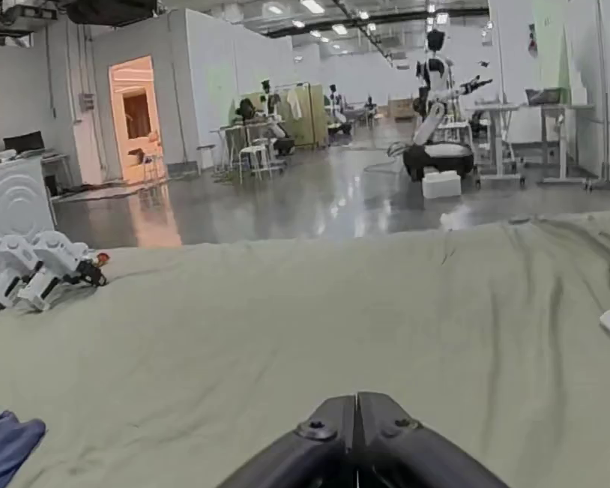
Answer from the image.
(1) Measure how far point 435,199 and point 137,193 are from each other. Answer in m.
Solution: about 4.57 meters
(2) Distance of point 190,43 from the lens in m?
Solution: about 6.77 meters
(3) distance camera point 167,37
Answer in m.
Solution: about 6.81 meters
